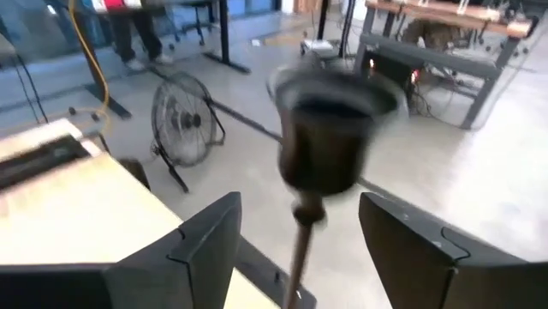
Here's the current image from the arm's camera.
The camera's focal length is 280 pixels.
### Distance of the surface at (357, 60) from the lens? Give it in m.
I'd estimate 2.87 meters.

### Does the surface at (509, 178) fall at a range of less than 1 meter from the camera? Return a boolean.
false

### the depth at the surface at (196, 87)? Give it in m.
Depth: 1.75 meters.

